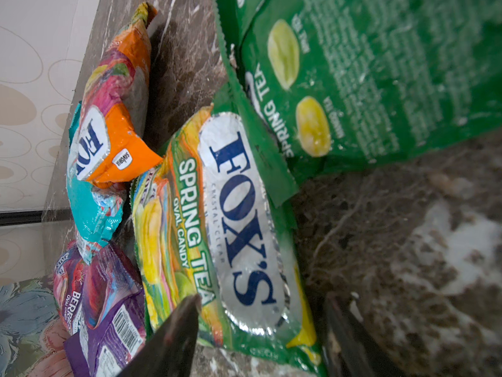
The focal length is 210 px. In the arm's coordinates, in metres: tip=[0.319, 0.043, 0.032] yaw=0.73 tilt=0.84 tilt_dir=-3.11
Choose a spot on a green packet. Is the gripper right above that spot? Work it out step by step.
Green packet: pixel (213, 218)
Going straight down, the gripper lands at: (258, 306)
Error right in the image ≈ -0.020 m
Error up in the image ≈ 0.036 m
Image right, in the arm's axes = (cos(yaw), sin(yaw)) = (cos(0.73), sin(0.73)) = (0.745, 0.667)
Image up, in the arm's axes = (-sin(yaw), cos(yaw)) = (-0.667, 0.745)
Move = error right × image right + error up × image up = -0.020 × (0.745, 0.667) + 0.036 × (-0.667, 0.745) = (-0.039, 0.013) m
New position = tip + move = (0.319, 0.043) + (-0.039, 0.013) = (0.280, 0.056) m
Length of the move = √((-0.039)² + 0.013²) = 0.041 m
Lined up (within 0.02 m)? 0.041 ≥ 0.02, so no
